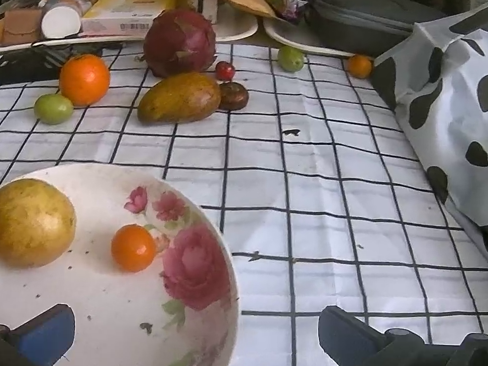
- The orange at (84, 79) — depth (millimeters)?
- The depth is 319 mm.
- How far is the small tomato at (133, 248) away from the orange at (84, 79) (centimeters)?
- I get 19.4 cm.
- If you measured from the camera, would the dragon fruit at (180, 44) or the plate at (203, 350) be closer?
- The plate, it seems.
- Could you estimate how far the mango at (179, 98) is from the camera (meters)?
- The depth is 0.304 m.
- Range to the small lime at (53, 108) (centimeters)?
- Roughly 31.7 cm from the viewpoint.
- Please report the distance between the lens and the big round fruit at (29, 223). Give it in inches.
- It's about 7.6 in away.
